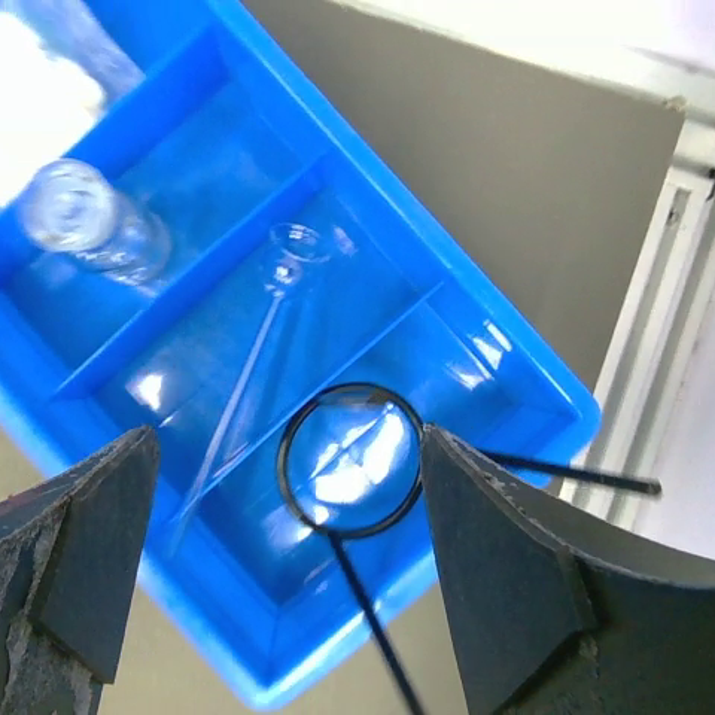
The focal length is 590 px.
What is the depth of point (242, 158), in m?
0.330
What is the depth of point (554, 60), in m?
0.338
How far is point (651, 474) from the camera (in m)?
0.366
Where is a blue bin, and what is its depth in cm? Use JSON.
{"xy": [236, 149], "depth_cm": 33.0}
